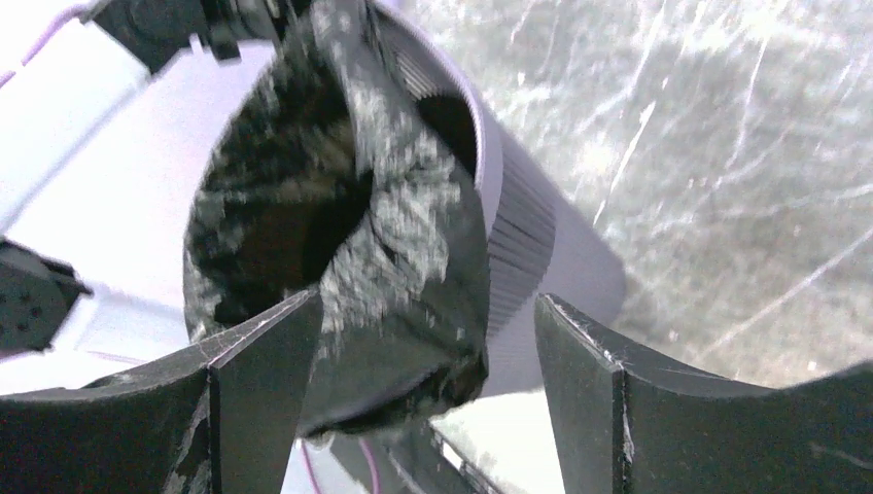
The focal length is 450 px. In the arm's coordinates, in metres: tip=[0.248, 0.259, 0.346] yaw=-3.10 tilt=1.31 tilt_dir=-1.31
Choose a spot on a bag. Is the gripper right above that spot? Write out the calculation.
Bag: pixel (338, 206)
Going straight down, the gripper lands at: (669, 372)
Offset right in the picture ≈ -0.196 m
Offset up in the picture ≈ 0.133 m
Picture right, in the arm's axes = (cos(yaw), sin(yaw)) = (cos(-3.10), sin(-3.10)) = (-0.999, -0.042)
Picture up, in the arm's axes = (-sin(yaw), cos(yaw)) = (0.042, -0.999)
Move = offset right · picture right + offset up · picture up = -0.196 · (-0.999, -0.042) + 0.133 · (0.042, -0.999) = (0.201, -0.125) m
Target = tip + move = (0.248, 0.259) + (0.201, -0.125) = (0.449, 0.134) m
Length of the move = √(0.201² + (-0.125)²) = 0.237 m
Lined up (within 0.02 m)? 0.237 ≥ 0.02, so no
